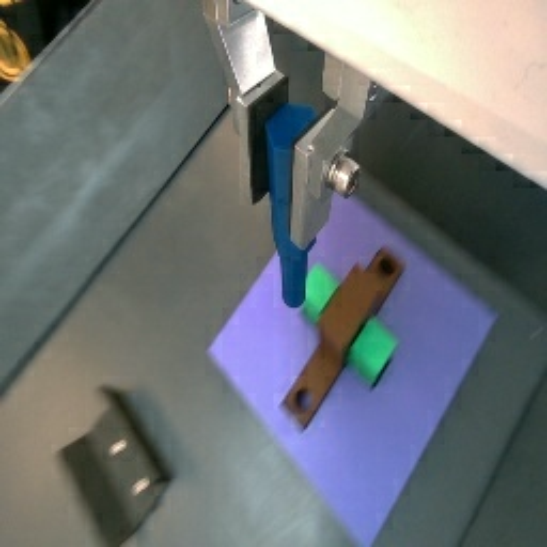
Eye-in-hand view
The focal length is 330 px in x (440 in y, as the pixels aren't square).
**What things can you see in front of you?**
A blue peg, a brown bracket, a green cylinder, a purple sheet, a dark angled bracket and metal gripper fingers.

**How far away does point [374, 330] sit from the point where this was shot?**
Its depth is about 32.3 cm.

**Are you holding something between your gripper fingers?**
Yes, I am.

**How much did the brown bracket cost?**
I can't tell the brown bracket's price from a photo.

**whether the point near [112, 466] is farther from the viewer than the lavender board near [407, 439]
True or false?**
true

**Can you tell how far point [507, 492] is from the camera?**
Close to 34.0 cm.

